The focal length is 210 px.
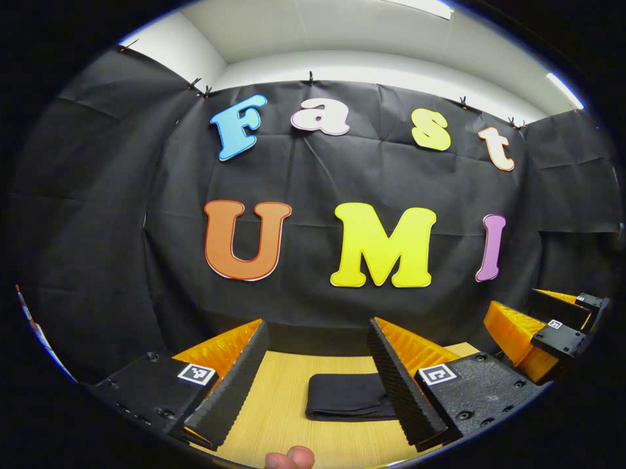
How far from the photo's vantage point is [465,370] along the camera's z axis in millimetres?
50

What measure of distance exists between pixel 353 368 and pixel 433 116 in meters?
1.178

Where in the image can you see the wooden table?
(282, 410)

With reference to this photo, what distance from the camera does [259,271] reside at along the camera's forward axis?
0.628 meters

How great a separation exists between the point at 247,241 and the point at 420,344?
62.1 cm

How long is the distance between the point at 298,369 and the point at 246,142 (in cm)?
95.2

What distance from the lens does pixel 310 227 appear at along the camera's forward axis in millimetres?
638

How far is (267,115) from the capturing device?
71.0cm

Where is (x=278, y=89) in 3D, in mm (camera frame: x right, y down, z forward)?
(-169, -754, 729)

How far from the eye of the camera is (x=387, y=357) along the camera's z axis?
88 millimetres

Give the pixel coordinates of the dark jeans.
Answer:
(343,397)

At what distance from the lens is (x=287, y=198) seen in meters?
0.660

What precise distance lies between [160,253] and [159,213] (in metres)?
0.170

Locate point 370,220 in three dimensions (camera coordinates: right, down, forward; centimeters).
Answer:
(17.7, -5.0, 62.2)

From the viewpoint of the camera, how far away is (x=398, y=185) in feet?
2.065

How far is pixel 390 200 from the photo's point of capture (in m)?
0.626
